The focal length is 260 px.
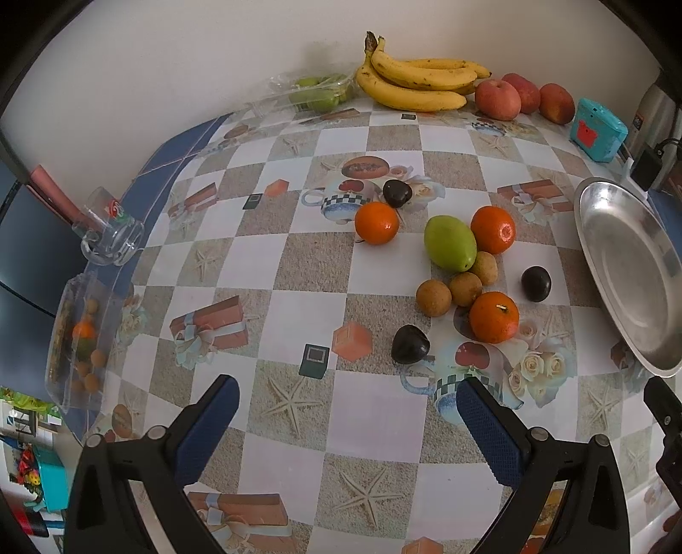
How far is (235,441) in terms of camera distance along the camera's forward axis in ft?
0.57

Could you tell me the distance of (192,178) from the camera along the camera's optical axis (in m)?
0.33

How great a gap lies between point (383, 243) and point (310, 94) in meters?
0.29

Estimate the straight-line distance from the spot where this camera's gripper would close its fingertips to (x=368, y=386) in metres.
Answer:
0.05

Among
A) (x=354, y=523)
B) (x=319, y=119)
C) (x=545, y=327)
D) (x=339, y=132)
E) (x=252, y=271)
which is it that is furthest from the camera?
(x=319, y=119)

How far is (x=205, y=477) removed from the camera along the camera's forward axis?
0.538 feet

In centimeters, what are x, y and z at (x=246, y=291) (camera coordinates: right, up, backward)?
(-9.0, 0.8, -22.8)

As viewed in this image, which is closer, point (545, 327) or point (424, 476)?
point (424, 476)

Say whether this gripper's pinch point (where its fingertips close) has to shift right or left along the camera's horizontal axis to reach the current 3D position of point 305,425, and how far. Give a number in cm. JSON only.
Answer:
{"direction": "left", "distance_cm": 2.9}

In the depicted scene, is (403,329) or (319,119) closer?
(403,329)

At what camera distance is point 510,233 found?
17.2cm

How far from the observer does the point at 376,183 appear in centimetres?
25.2

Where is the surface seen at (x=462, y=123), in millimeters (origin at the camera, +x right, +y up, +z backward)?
(160, 241, -272)

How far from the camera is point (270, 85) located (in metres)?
0.35

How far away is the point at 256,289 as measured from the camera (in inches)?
8.91

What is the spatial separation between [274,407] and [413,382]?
0.10 m

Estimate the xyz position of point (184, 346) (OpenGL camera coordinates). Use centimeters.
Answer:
(-15.6, -4.5, -21.8)

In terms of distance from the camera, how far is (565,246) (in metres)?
0.18

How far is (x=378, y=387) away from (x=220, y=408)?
0.12 meters

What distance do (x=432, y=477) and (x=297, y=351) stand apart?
0.449 feet

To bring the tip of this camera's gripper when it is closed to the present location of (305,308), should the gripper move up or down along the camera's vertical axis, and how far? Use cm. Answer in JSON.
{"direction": "up", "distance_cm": 2.8}

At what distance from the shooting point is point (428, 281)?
0.18m

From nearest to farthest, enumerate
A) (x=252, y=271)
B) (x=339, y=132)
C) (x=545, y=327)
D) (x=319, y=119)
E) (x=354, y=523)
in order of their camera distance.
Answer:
(x=354, y=523)
(x=545, y=327)
(x=252, y=271)
(x=339, y=132)
(x=319, y=119)

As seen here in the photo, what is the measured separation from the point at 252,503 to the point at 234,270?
21.4cm

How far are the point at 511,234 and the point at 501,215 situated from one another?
0.056 ft

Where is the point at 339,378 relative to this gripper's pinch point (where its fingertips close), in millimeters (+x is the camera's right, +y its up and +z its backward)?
(-4, -21, -51)
